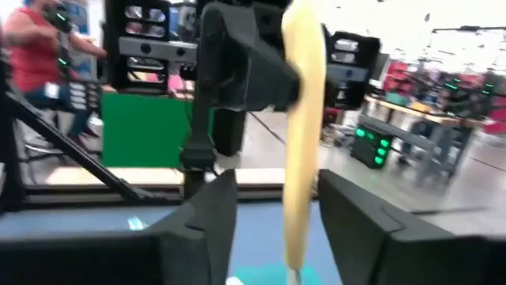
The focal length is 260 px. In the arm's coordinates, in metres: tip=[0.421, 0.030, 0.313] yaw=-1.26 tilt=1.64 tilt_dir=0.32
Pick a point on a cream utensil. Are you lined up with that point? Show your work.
Cream utensil: pixel (304, 134)
Going straight down, the gripper lands at: (276, 183)
Error right in the picture ~ 0.008 m
Error up in the picture ~ -0.001 m
Picture right, in the arm's axes = (cos(yaw), sin(yaw)) = (cos(-1.26), sin(-1.26)) = (0.306, -0.952)
Picture up, in the arm's axes = (-sin(yaw), cos(yaw)) = (0.952, 0.306)
Move = error right * picture right + error up * picture up = 0.008 * (0.306, -0.952) + (-0.001) * (0.952, 0.306) = (0.001, -0.008) m
New position = tip + move = (0.421, 0.030) + (0.001, -0.008) = (0.422, 0.022) m
Length of the move = sqrt(0.001**2 + (-0.008)**2) = 0.008 m
Lined up (within 0.02 m)? 0.008 < 0.02, so yes
